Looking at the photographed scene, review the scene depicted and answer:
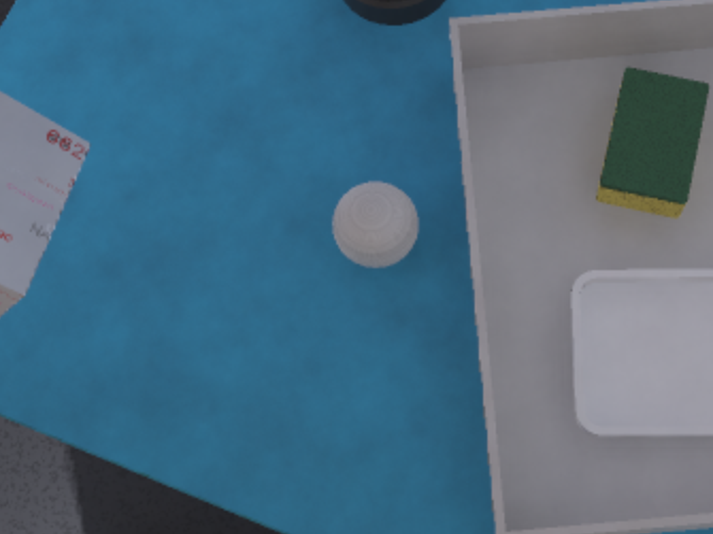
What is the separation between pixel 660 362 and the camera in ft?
2.535

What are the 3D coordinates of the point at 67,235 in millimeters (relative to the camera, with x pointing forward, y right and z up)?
(872, -233, 26)

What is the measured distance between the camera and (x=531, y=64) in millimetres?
866

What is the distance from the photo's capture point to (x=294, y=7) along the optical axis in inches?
35.96

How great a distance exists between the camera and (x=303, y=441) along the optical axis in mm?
795

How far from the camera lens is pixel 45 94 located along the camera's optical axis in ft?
3.001

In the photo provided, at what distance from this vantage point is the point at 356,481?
78.1 cm

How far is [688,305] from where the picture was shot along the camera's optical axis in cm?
78.3

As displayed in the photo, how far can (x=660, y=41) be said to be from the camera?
0.838 meters

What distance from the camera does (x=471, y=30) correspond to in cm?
81.4
